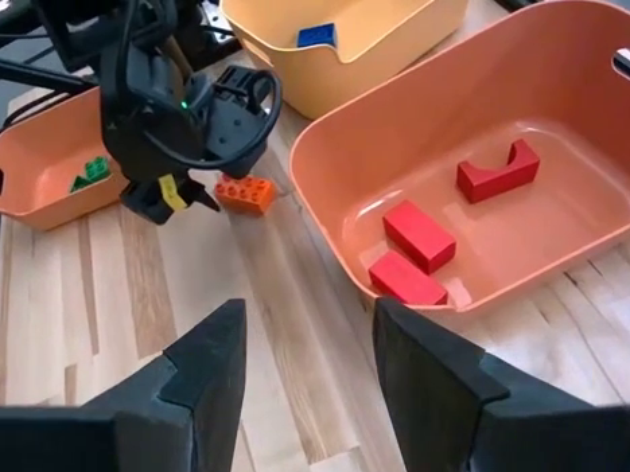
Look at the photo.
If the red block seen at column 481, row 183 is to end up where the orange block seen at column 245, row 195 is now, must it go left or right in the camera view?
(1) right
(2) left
2

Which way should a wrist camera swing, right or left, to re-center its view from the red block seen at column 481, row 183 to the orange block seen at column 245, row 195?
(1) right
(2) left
2

